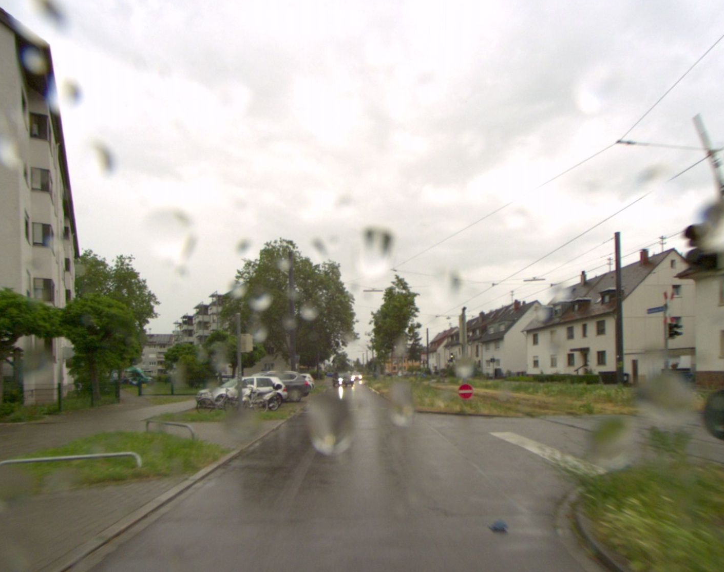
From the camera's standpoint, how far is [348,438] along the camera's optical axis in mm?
11382

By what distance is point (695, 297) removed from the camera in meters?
41.9

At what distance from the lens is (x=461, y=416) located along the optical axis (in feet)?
49.3

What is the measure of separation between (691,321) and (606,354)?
22.7ft

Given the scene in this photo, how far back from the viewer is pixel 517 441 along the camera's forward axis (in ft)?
32.2

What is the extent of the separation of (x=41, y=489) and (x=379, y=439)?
7.06 meters

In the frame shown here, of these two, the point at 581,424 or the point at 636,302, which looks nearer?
the point at 581,424

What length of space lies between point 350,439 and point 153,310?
65.4 m

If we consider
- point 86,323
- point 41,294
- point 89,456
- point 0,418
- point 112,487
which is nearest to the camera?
point 112,487

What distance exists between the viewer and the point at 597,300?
47.5 metres

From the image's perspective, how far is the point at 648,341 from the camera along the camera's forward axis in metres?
41.0

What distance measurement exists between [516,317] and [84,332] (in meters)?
63.6

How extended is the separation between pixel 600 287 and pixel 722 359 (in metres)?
25.6

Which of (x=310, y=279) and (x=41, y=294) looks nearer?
(x=41, y=294)

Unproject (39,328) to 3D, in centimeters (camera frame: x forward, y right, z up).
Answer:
(1448, -1029, -137)

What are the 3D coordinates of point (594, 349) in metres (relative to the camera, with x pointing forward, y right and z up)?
(44.94, 21.92, -6.26)

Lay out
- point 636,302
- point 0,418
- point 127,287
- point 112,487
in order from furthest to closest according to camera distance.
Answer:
point 127,287 → point 636,302 → point 0,418 → point 112,487

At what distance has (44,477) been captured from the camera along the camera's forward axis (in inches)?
251

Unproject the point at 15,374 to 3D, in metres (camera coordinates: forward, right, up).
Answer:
(18.44, -14.41, -3.64)

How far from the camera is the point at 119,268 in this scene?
70.6 m

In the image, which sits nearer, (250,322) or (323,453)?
(323,453)

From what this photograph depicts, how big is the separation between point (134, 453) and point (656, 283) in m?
44.9

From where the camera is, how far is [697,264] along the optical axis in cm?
534
